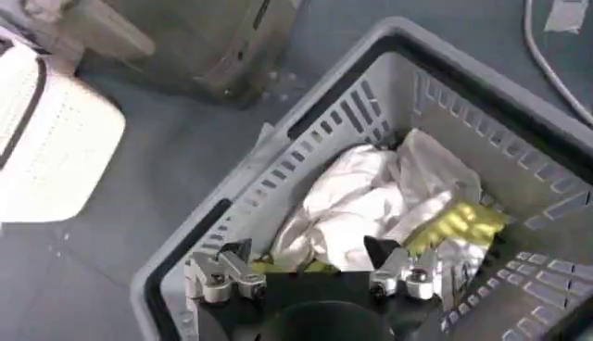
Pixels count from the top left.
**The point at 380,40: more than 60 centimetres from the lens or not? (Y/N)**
N

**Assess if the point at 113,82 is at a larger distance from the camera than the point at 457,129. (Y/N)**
Y

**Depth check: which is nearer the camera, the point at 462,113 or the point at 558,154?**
That would be the point at 558,154.

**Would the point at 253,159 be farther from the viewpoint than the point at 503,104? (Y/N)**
Y

